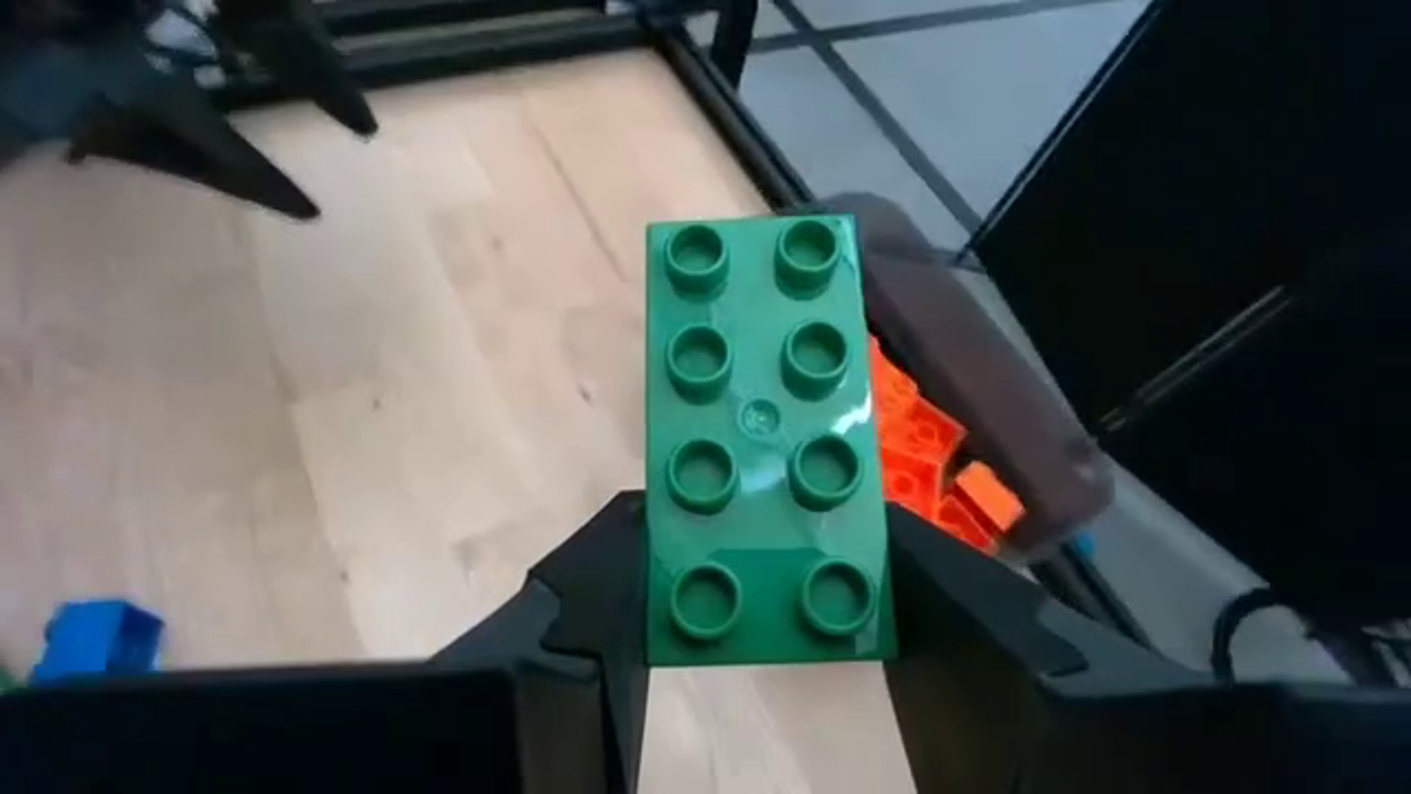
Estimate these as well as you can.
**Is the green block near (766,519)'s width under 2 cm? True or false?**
false

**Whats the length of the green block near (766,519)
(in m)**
0.061

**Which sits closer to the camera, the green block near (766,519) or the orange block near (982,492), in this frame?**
green block

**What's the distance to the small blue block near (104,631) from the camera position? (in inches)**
9.9

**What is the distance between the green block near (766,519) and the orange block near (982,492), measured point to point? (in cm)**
24.0

